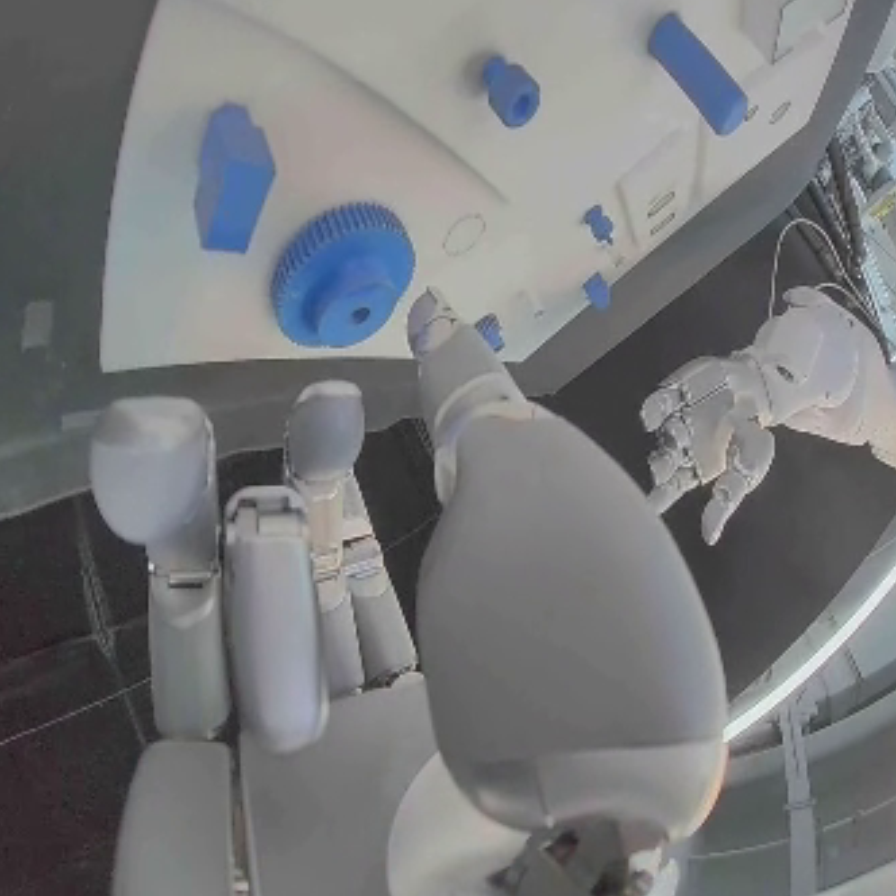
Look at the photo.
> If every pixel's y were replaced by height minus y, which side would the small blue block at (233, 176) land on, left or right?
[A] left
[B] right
A
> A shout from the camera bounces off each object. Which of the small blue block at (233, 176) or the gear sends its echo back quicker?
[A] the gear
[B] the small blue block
B
